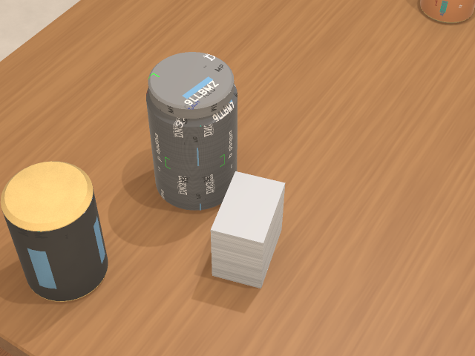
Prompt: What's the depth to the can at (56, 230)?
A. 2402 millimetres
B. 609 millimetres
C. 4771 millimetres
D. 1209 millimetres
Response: B

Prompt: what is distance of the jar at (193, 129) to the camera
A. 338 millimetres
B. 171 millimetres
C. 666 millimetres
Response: C

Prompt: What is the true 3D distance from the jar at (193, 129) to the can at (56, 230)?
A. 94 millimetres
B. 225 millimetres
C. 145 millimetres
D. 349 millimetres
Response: C

